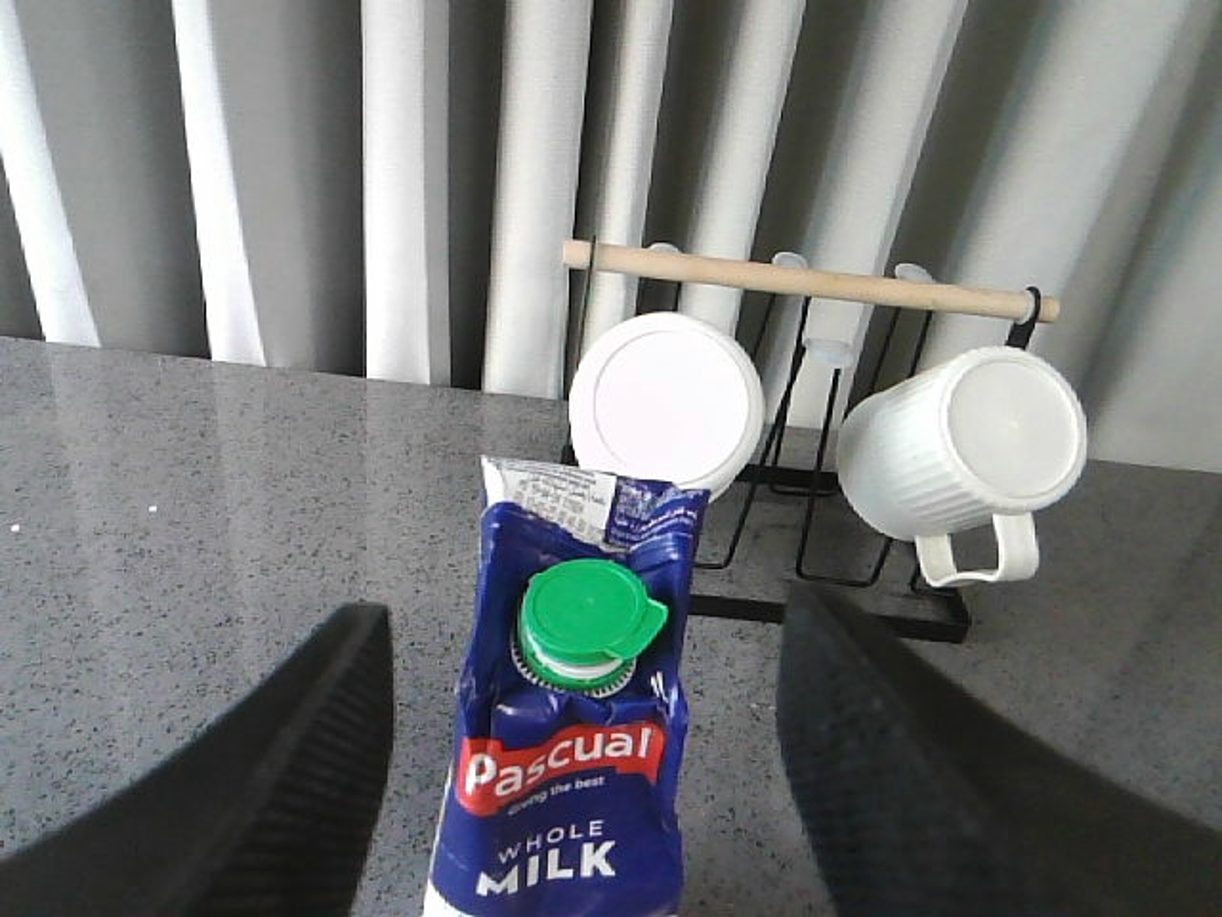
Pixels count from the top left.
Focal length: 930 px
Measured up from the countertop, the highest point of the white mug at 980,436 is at 6.6 inches.
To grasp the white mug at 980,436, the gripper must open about 4.5 inches.
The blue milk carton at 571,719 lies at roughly 8.6 inches from the camera.
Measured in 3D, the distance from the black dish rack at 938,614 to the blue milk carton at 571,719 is 14.1 inches.
